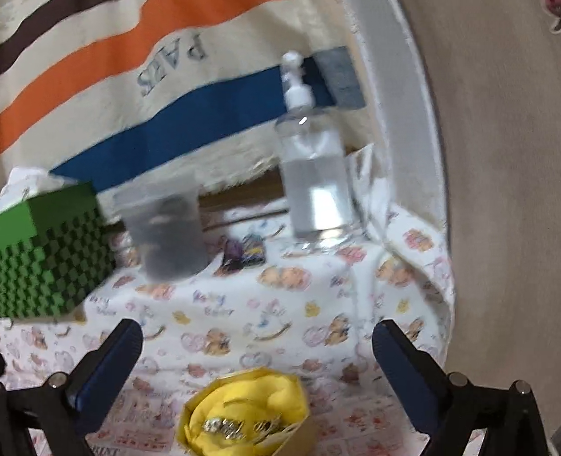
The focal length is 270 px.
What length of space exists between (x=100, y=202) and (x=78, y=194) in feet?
0.133

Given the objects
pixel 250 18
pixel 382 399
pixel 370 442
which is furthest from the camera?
pixel 250 18

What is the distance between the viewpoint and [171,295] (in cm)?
24.3

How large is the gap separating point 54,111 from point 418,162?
46.9 centimetres

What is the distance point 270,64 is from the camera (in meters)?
0.278

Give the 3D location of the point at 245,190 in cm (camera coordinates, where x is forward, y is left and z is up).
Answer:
(38.3, 4.9, 5.4)

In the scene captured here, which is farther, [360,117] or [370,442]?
[360,117]

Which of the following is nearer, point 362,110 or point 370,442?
point 370,442

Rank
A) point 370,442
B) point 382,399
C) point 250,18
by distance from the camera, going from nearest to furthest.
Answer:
1. point 370,442
2. point 382,399
3. point 250,18

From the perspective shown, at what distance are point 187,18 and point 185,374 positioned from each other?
16.32 inches

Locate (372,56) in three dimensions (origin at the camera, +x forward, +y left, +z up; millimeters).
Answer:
(289, -123, 223)

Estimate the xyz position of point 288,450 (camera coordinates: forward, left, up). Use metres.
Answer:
(0.153, -0.010, -0.164)

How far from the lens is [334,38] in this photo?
20.5 cm

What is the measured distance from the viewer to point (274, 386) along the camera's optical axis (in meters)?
0.228

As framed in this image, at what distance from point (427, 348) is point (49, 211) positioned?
471mm

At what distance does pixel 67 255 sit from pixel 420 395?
327 millimetres

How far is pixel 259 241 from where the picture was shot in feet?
1.033

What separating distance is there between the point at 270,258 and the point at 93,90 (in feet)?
1.012

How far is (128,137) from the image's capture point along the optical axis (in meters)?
0.294

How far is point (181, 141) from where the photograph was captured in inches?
11.39

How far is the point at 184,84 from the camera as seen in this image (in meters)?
0.253

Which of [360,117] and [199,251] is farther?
[199,251]

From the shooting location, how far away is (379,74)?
291 mm
